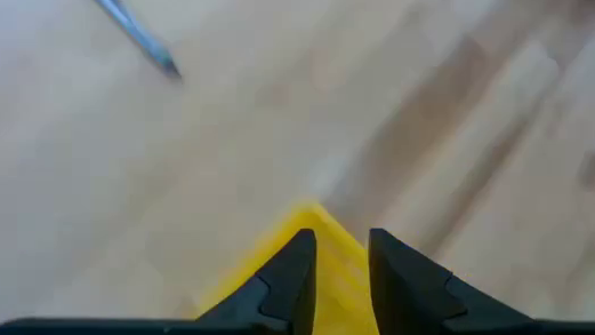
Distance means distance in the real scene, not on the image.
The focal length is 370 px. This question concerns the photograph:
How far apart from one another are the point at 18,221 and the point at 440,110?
266mm

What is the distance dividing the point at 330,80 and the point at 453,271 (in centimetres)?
15.2

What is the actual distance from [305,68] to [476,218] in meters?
0.16

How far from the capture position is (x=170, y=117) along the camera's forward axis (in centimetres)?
22.1

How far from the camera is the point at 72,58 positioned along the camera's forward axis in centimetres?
21.6

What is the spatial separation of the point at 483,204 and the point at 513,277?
54 mm

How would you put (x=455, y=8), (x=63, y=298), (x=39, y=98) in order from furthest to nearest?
(x=455, y=8)
(x=39, y=98)
(x=63, y=298)

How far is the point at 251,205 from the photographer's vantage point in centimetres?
21.9

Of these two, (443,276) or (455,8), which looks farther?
(455,8)

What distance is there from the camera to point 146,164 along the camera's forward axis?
0.694ft

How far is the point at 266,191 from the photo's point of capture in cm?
22.3

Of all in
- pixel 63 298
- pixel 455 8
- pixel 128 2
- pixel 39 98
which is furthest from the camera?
pixel 455 8

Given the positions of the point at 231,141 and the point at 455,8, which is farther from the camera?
the point at 455,8

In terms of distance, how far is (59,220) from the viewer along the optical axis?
19.5cm

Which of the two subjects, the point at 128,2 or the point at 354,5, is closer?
the point at 128,2

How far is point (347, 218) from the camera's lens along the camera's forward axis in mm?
231

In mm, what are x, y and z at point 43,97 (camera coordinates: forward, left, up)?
(208, 139, 38)

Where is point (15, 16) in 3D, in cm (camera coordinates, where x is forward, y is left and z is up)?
(21.5, 15.8, 8.4)

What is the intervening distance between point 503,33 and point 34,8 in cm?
32.9

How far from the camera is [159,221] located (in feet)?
0.67

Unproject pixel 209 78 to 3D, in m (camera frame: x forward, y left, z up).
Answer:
(0.232, 0.054, 0.055)

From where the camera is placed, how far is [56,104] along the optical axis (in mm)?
209

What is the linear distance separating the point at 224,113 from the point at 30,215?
0.12 metres
